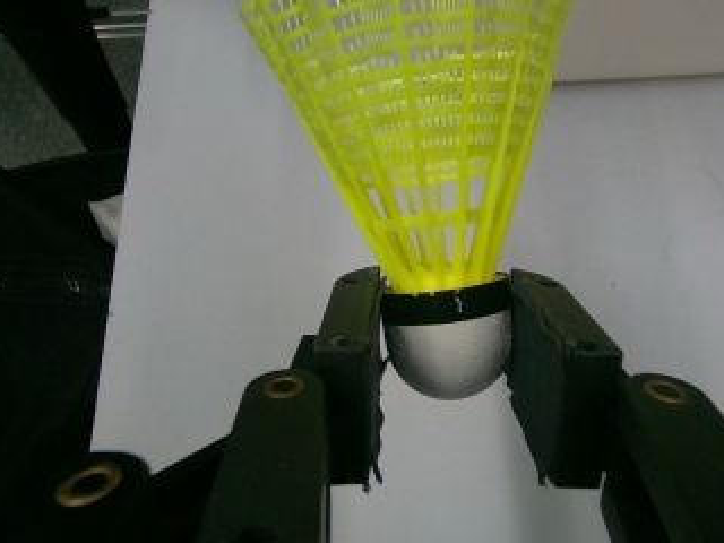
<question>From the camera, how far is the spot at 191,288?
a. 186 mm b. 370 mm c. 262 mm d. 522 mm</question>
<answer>c</answer>
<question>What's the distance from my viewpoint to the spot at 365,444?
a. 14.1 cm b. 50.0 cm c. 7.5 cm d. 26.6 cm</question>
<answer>c</answer>
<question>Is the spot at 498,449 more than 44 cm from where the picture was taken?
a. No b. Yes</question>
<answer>a</answer>
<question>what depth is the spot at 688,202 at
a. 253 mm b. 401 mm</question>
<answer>a</answer>
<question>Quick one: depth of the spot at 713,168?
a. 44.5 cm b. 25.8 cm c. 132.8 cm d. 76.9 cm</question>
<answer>b</answer>
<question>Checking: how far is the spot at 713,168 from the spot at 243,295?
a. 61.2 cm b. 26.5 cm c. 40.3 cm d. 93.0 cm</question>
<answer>b</answer>
